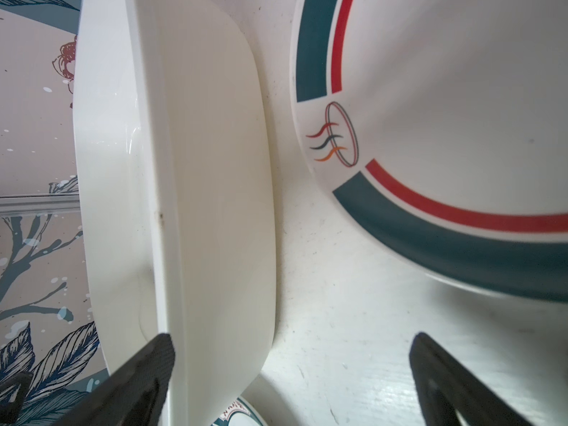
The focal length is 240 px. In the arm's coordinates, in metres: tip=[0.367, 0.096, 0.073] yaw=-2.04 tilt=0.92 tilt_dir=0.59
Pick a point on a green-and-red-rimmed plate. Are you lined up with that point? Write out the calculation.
Green-and-red-rimmed plate: pixel (470, 125)
Spot straight below the gripper: (367, 301)
Error right in the image ≈ 0.044 m
Error up in the image ≈ 0.079 m
Image right, in the arm's axes = (cos(yaw), sin(yaw)) = (cos(-2.04), sin(-2.04)) = (-0.452, -0.892)
Image up, in the arm's axes = (-sin(yaw), cos(yaw)) = (0.892, -0.452)
Move = error right × image right + error up × image up = 0.044 × (-0.452, -0.892) + 0.079 × (0.892, -0.452) = (0.051, -0.075) m
Goal = tip + move = (0.367, 0.096) + (0.051, -0.075) = (0.418, 0.021) m
Distance to move = √(0.051² + (-0.075)²) = 0.091 m
Lined up (within 0.02 m)? 0.091 ≥ 0.02, so no
